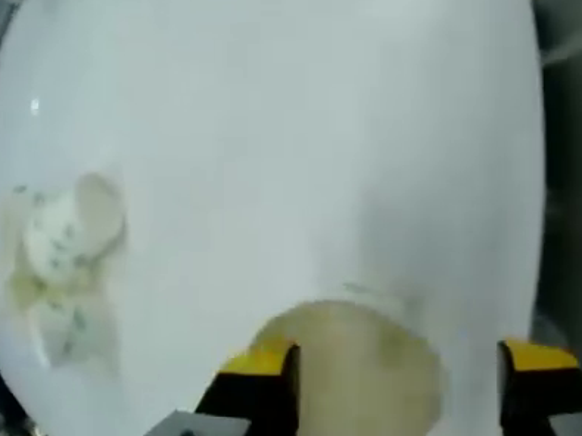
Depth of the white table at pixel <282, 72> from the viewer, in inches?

Close to 7.3 in.

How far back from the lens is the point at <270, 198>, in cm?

19.0 cm.

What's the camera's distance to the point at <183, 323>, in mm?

Roughly 218 mm.

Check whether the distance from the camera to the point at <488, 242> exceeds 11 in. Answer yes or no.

no

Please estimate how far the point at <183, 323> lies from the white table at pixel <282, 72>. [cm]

About 18.6 cm apart.

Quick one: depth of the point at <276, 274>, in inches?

7.5 in from the camera.

